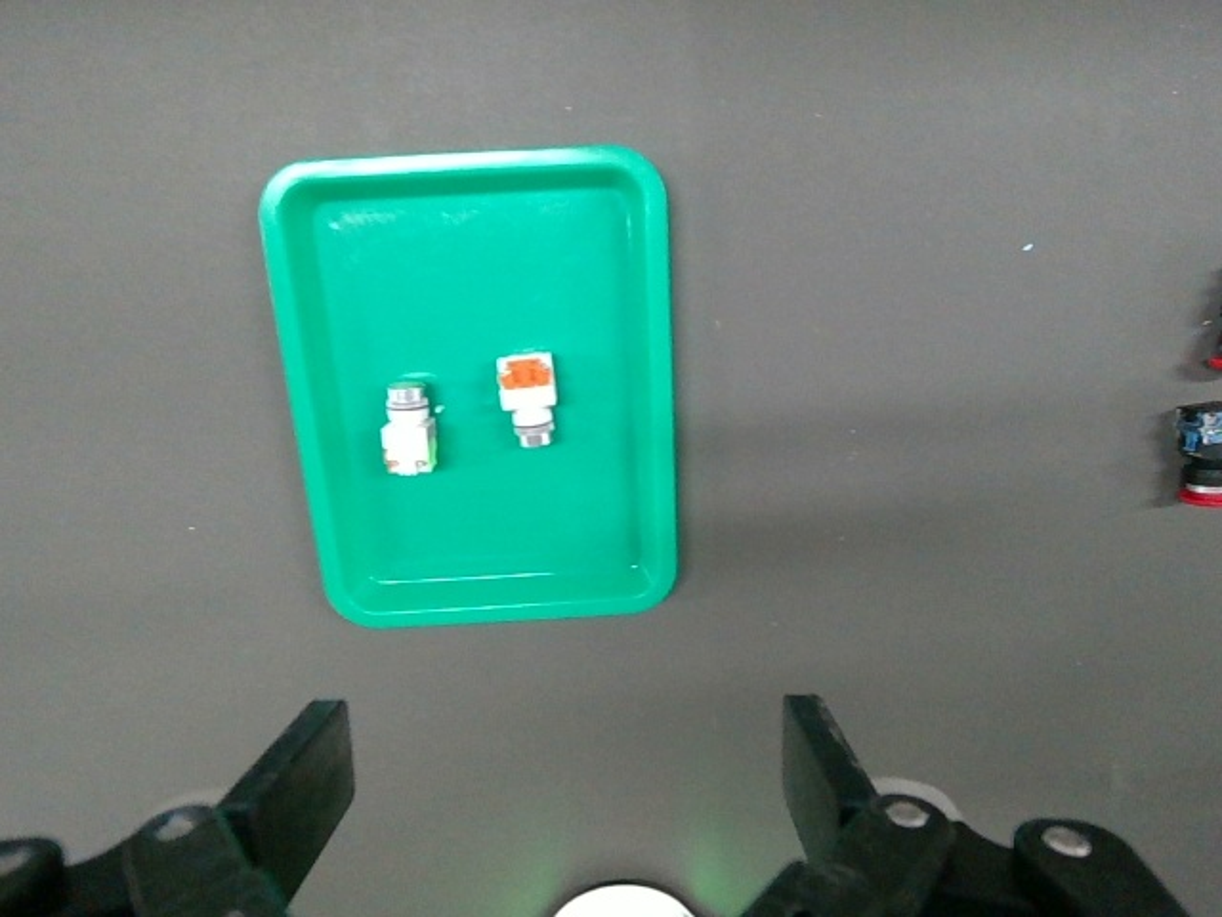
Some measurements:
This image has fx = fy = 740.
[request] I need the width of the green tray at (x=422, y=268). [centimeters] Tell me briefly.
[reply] The estimated width of the green tray at (x=422, y=268) is 26.2 centimeters.
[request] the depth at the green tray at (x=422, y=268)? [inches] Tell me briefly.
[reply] The depth of the green tray at (x=422, y=268) is 20.2 inches.
